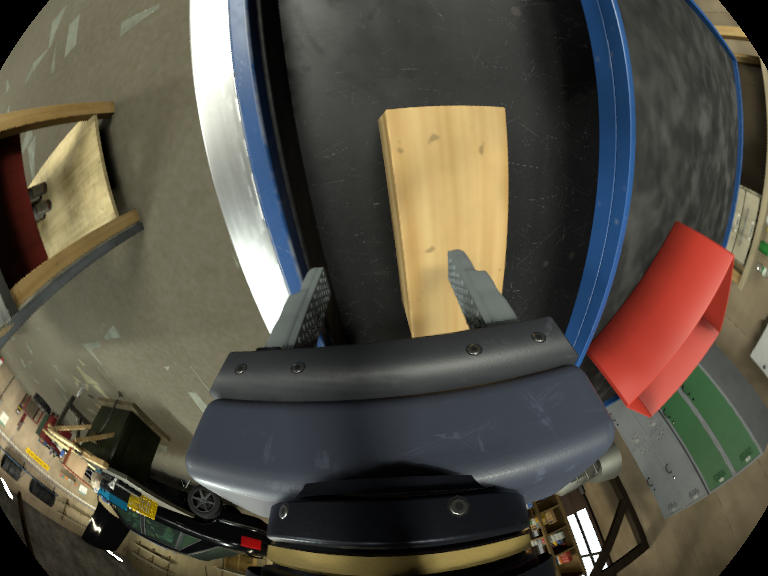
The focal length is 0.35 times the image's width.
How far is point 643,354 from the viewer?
170 millimetres

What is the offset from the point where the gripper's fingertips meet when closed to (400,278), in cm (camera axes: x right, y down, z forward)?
(1.6, -0.1, 12.1)

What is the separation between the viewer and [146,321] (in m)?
1.260

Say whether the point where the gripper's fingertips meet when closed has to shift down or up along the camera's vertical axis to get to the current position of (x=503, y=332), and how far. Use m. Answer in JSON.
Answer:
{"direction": "down", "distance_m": 0.023}

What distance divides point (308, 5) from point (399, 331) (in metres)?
0.384

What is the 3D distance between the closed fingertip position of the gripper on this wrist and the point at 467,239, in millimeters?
82

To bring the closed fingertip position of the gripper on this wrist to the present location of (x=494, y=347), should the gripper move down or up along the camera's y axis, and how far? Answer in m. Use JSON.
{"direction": "down", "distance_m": 0.026}

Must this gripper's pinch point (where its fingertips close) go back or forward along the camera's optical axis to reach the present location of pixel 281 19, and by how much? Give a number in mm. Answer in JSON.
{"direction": "back", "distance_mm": 21}

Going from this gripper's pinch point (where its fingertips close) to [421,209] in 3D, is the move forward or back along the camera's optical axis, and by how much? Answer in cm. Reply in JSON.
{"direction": "forward", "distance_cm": 2.5}

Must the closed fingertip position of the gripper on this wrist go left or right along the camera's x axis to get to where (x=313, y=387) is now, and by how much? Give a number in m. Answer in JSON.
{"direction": "left", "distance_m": 0.021}

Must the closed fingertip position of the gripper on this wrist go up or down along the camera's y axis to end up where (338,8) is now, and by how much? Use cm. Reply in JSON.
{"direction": "up", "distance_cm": 24.7}

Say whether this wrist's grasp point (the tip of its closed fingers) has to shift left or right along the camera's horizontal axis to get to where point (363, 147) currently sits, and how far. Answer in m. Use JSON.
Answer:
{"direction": "left", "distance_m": 0.021}

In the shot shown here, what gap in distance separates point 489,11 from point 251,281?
35.1 centimetres

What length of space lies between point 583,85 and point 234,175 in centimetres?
37.7

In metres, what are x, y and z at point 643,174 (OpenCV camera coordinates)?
(0.231, -0.101, 0.140)

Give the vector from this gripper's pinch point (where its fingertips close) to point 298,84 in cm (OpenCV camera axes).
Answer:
(-7.9, -17.5, 2.0)

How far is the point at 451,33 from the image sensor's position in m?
0.164

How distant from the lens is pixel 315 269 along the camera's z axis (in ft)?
0.515

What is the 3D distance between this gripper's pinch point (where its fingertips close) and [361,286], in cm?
13.7

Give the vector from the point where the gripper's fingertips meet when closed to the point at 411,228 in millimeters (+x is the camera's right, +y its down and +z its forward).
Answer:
(19, -35, 32)
